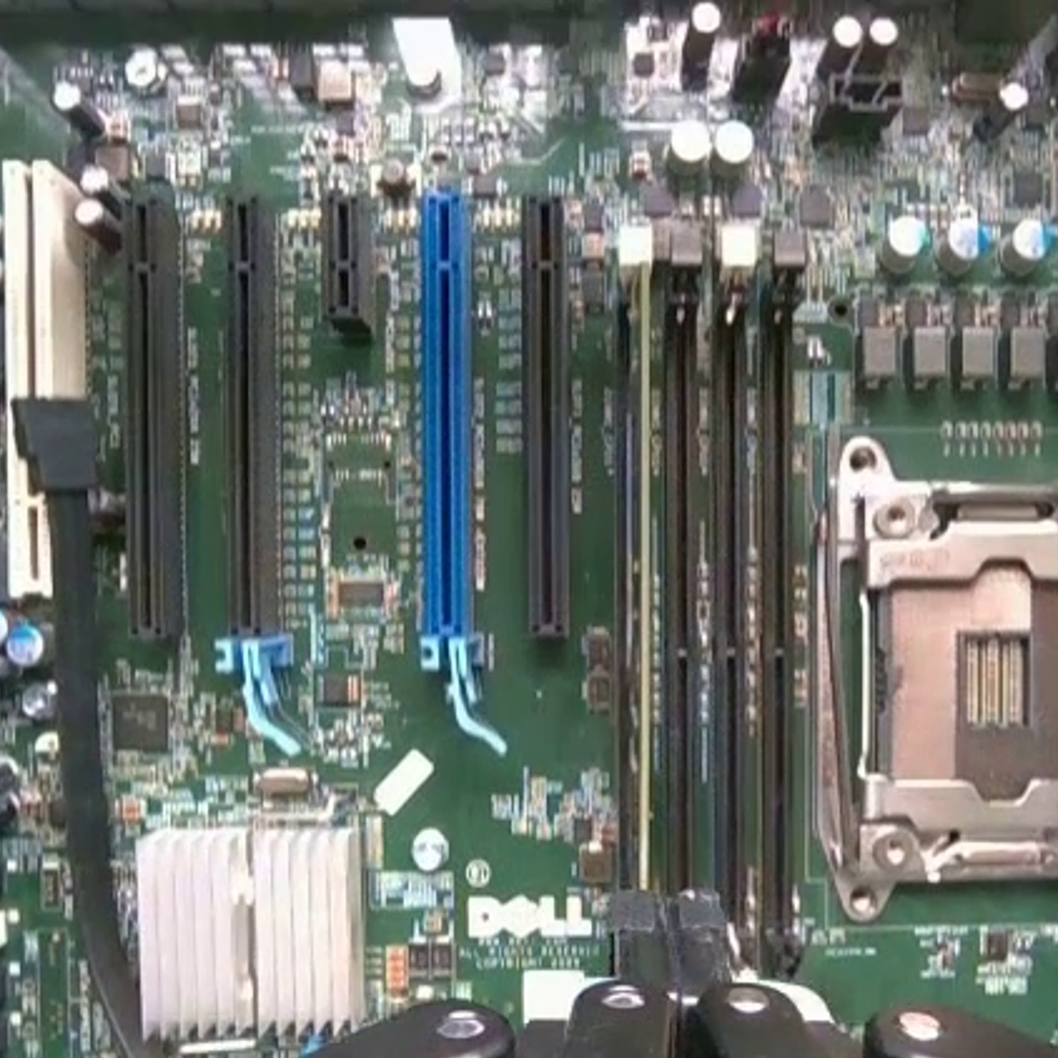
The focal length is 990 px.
Prompt: Viewed upside down, would the processor socket at pixel (991, 690) look higher in the photo than the heatsink at pixel (249, 916)?
Response: no

Prompt: If the image is covered over from the bottom upward, is the processor socket at pixel (991, 690) hidden before the heatsink at pixel (249, 916)?
Response: no

Prompt: Suppose a bug flipped the camera feed horizontally. Would the heatsink at pixel (249, 916) then show up to the left or right of the processor socket at pixel (991, 690)?
Response: right

